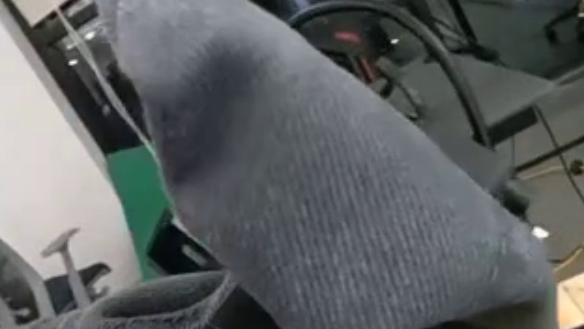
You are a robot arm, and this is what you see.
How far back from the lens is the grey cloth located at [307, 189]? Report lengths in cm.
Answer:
8.1 centimetres
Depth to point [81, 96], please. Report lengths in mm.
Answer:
3856 millimetres
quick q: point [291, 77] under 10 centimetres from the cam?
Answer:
Yes
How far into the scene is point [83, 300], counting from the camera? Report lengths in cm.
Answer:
297.7 centimetres
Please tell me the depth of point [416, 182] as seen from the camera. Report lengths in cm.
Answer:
8.3 centimetres
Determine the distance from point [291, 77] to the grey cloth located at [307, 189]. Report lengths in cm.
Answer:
1.7 centimetres
